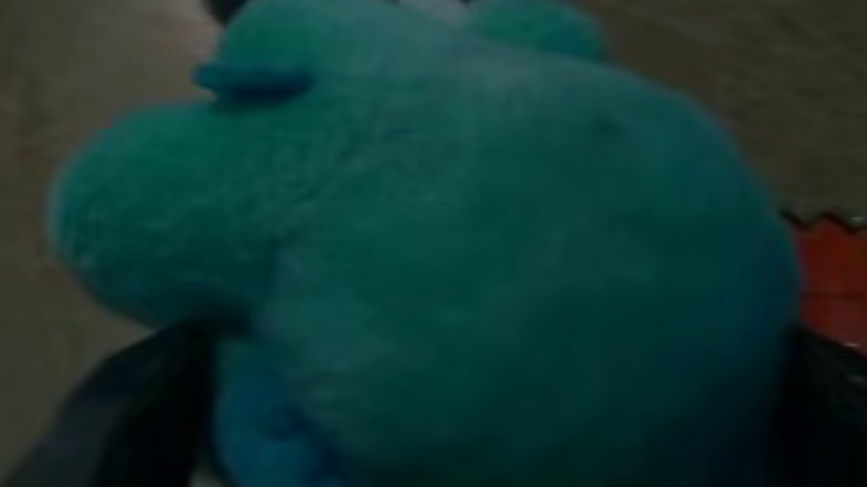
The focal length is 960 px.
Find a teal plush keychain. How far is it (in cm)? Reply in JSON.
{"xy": [466, 268], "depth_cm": 9.0}
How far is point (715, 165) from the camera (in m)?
0.101
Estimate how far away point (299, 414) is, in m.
0.096
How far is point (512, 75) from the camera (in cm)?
10.1
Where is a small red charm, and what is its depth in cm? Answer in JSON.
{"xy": [861, 285], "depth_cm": 13.7}
